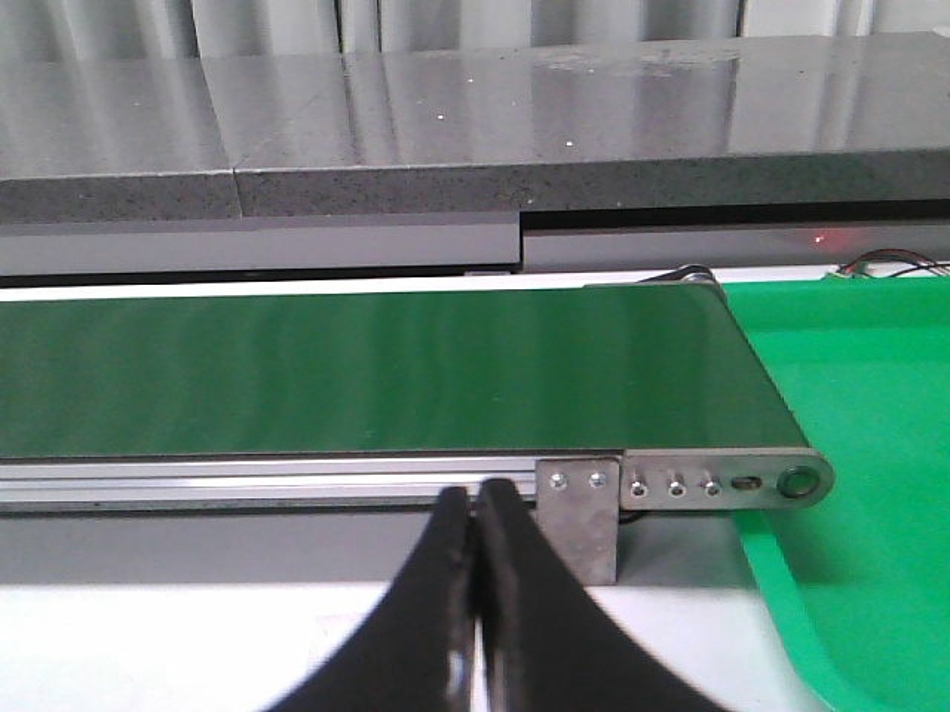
From the tips of the fingers, how far forward along the approach axis is the green tray near (852, 570)? Measure in cm. approximately 16.5 cm
Which way should the end effector shift to line up with the green tray near (852, 570), left or right? right
Wrist camera view: which way, up or down, to aim the gripper at the green tray near (852, 570)? down
